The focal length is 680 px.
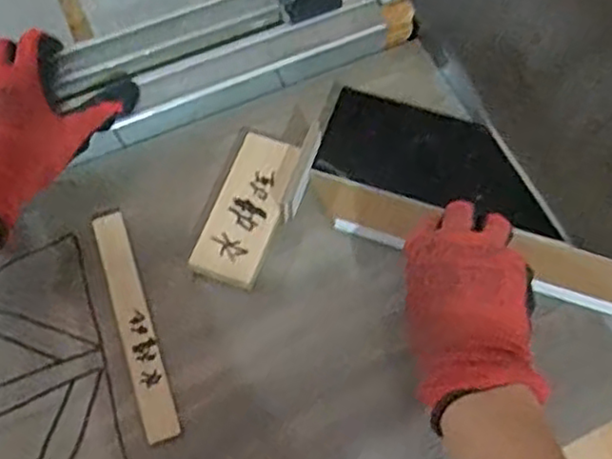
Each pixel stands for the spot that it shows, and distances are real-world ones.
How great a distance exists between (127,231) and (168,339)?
9.7 cm

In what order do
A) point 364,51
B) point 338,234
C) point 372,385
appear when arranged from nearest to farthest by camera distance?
point 372,385
point 338,234
point 364,51

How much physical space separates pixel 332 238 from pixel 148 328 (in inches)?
6.14

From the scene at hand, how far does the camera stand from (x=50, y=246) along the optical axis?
1.730 ft

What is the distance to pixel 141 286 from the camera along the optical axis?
20.11 inches

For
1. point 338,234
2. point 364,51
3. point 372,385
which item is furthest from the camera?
point 364,51

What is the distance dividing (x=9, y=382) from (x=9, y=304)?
0.195ft

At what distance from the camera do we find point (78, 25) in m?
0.674

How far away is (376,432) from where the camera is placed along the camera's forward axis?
468 millimetres

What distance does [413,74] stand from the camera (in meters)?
0.599

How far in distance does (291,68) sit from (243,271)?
189mm

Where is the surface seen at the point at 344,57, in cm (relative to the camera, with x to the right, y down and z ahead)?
(3.3, -15.0, 59.1)

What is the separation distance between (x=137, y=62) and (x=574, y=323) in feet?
1.316

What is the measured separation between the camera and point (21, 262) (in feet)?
1.711

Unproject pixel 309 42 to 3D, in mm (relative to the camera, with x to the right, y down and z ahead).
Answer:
(3, -161, 580)

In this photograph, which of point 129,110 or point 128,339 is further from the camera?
point 129,110

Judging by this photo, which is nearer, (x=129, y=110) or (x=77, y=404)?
(x=77, y=404)

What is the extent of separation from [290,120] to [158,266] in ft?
0.561

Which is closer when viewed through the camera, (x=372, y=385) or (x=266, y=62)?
(x=372, y=385)

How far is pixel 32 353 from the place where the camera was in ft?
1.624

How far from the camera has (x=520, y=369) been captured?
0.399m

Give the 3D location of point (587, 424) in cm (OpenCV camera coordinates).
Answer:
(19.8, 13.7, 48.0)

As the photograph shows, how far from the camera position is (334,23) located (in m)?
0.578
